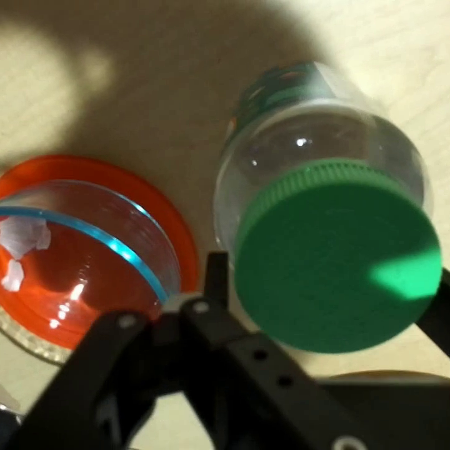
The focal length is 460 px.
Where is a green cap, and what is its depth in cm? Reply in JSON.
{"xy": [338, 261], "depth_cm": 13.2}
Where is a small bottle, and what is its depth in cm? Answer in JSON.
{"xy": [324, 230], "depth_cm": 12.8}
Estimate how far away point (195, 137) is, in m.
0.280
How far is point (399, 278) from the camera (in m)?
0.133
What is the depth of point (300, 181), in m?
0.127
